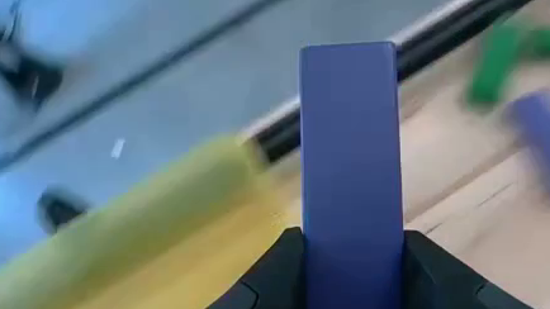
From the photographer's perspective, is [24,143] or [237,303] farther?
[24,143]

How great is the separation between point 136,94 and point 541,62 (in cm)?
168.2

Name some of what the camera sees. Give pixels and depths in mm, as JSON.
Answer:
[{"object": "purple block", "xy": [347, 190], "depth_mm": 95}]

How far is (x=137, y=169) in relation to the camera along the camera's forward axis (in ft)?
5.09

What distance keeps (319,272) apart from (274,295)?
0.03 metres

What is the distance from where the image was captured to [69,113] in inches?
72.92

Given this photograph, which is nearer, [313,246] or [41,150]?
[313,246]

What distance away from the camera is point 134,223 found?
281 millimetres

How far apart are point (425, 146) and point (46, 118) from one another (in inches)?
76.45

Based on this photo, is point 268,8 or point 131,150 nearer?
point 131,150

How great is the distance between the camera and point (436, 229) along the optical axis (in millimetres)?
246

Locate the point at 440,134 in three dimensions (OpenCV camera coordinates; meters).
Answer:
(0.115, -0.014, 0.278)

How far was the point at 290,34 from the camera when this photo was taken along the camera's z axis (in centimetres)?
164.4

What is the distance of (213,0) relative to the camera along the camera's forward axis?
194.2cm

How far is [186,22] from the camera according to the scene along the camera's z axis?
1.92 meters

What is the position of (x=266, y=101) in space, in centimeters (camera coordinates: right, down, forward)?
(-2.5, -18.7, 150.5)

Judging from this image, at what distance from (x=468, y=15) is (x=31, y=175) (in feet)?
5.93

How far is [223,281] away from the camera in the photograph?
0.900 ft
